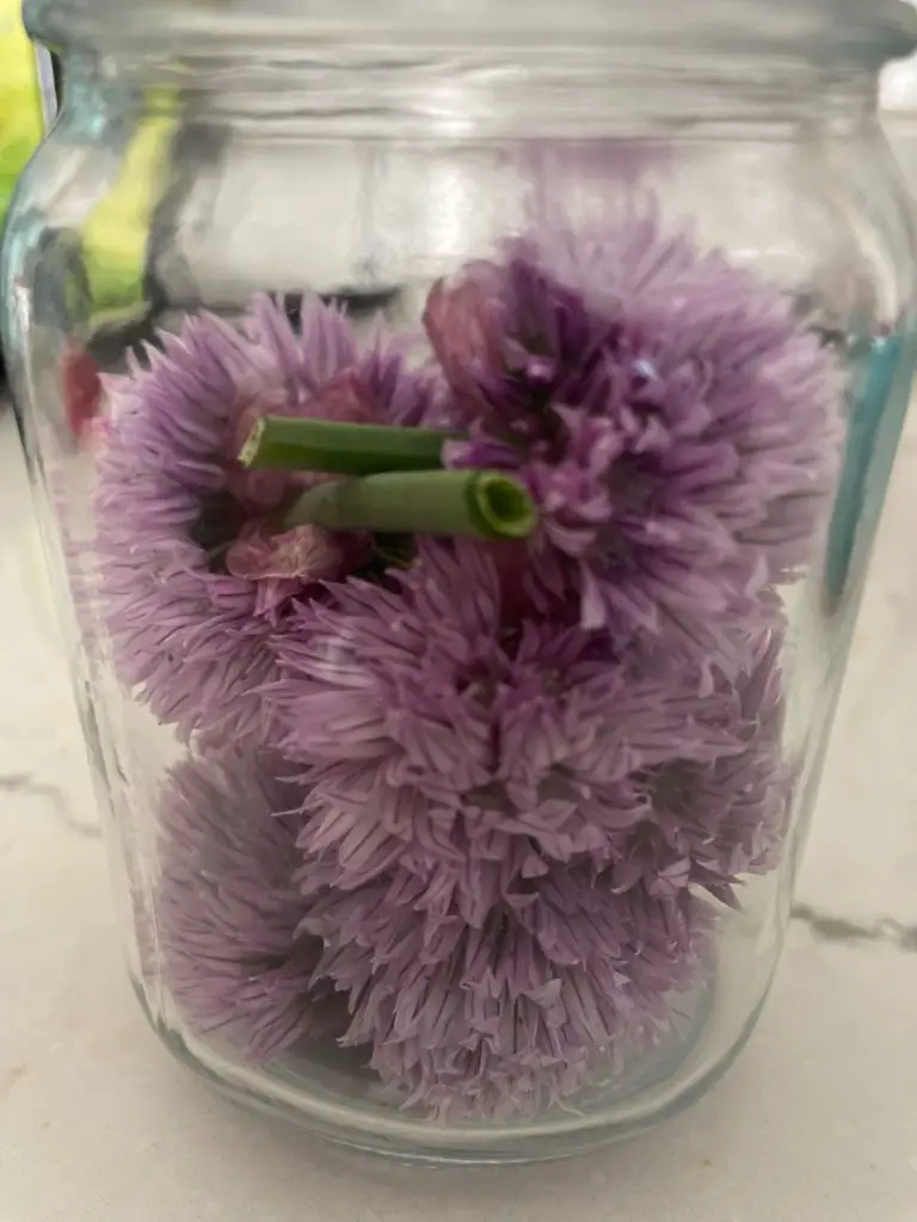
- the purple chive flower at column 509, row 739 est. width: 4 centimetres
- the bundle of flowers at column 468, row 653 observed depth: 17 centimetres
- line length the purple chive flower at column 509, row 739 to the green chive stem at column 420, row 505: 2 centimetres
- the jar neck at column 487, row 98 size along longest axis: 7 centimetres
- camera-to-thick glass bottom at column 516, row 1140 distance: 20 centimetres
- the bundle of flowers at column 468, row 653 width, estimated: 7 centimetres
